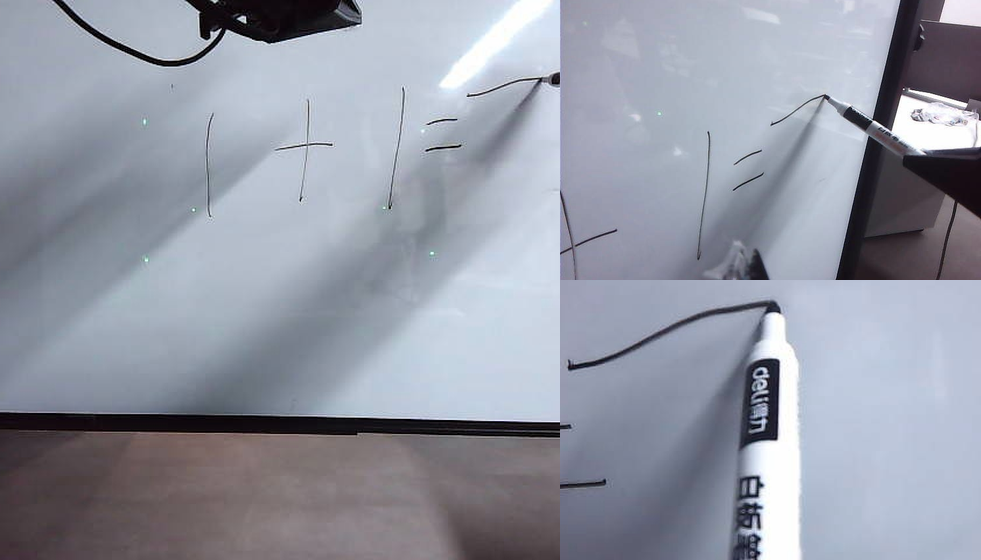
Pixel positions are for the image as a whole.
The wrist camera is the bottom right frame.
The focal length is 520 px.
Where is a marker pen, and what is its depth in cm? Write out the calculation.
Pixel: (764, 521)
Edge pixels: (734, 517), (800, 523)
Span in pixels = √((800 − 734)² + (523 − 517)²) = 66 px
Actual span ≈ 1.5 cm
Distance = focal length × actual span ÷ span in pixels = 520 × 1.5 ÷ 66 = 11.8 cm
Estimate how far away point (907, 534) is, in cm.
21.4
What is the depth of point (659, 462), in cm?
20.8
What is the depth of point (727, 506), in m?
0.217
